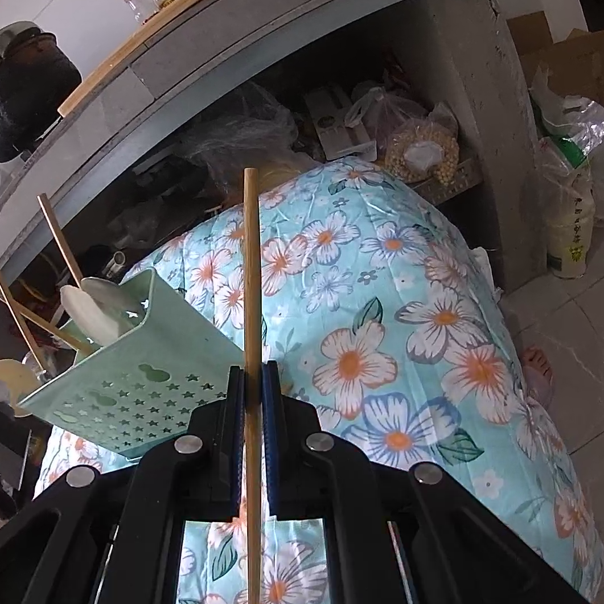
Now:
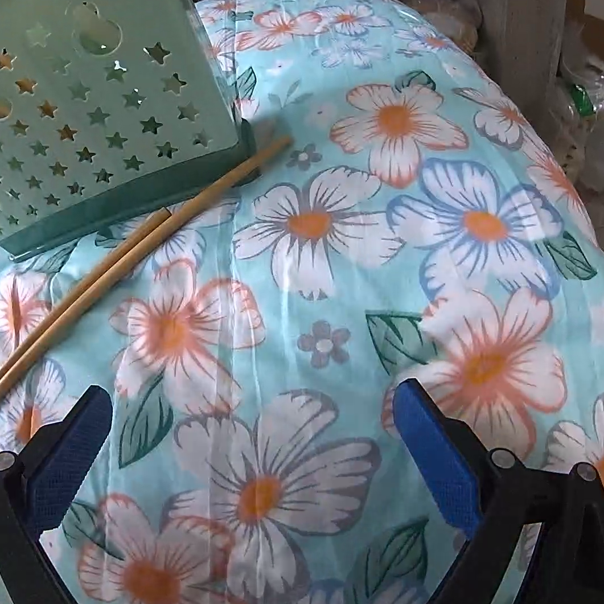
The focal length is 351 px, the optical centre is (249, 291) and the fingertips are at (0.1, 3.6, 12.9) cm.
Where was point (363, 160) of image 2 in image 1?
[331, 400]
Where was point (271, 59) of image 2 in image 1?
[274, 305]
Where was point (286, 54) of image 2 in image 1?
[283, 299]
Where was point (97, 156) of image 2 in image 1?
[175, 417]
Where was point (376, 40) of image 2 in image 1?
[346, 263]
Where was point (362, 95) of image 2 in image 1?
[330, 344]
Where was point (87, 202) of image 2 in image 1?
[174, 435]
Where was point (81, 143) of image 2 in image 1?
[163, 413]
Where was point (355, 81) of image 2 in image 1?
[327, 327]
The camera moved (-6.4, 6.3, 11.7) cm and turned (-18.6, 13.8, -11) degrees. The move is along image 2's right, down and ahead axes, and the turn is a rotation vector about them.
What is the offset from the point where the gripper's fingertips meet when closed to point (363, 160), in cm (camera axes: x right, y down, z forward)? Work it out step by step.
Same point in image 1: (331, 400)
Lens distortion: noticeable, but triangulation still works here
With the camera's turn undone = (331, 400) rotated by (18.6, -13.8, 11) degrees = (233, 287)
Parallax in x = 233 - 363 = -130 px
Pixels from centre = 233 - 249 = -16 px
Depth = (focal length · move right - pixels from centre · move ahead) / parallax = (351 · (-6.4) - (-16) · 11.7) / (-130) = (-2246.4 - (-187.2)) / (-130) = -2059.2 / (-130) = 15.8 cm
Right of the camera ≈ 5.6 cm
Down from the camera ≈ -6.4 cm
Offset = (right, down, depth) - fingertips = (5.6, -6.4, 15.8) - (0.1, 3.6, 12.9) = (5.5, -10.0, 2.9) cm
Would the fingertips close on that exact spot? no
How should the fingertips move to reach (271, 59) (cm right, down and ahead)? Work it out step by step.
Same point in image 1: (274, 305)
Lens distortion: too large to triangulate
Depth by eye ≈ 20.3 cm
Right of the camera ≈ 1.5 cm
Down from the camera ≈ -15.9 cm
Offset = (right, down, depth) - fingertips = (1.5, -15.9, 20.3) - (0.1, 3.6, 12.9) = (1.4, -19.5, 7.4) cm
Would the fingertips close on that exact spot? no
